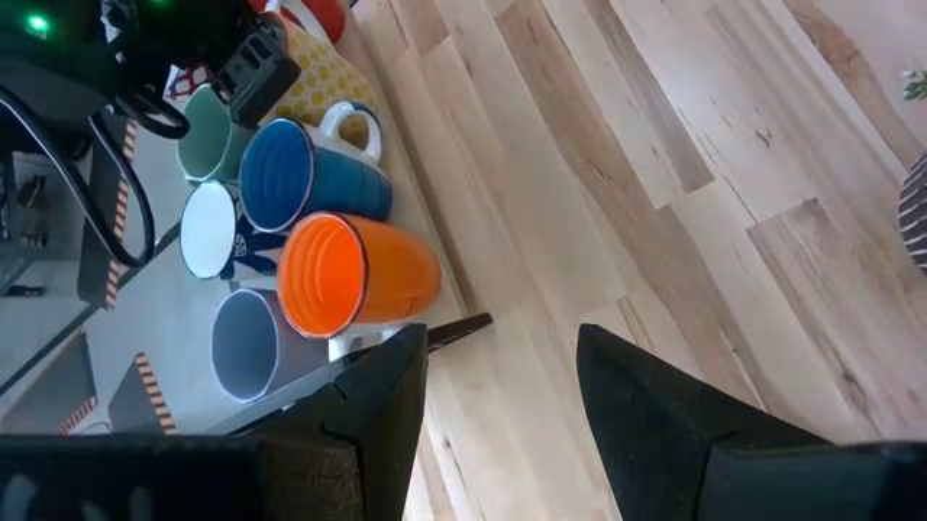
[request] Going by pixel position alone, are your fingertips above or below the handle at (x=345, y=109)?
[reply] Below.
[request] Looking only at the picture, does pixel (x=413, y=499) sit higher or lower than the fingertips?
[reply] Lower.
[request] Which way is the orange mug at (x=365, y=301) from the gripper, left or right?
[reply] Left.
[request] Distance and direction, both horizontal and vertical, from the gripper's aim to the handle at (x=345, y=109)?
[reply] 10.2 centimeters left, 4.6 centimeters up.
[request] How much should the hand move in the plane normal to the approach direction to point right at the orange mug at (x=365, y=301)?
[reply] 7.5 centimeters left, 6.8 centimeters down.
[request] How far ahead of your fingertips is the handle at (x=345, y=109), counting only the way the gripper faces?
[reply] 27.2 centimeters.
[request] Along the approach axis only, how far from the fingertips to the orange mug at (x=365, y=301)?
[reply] 17.6 centimeters.
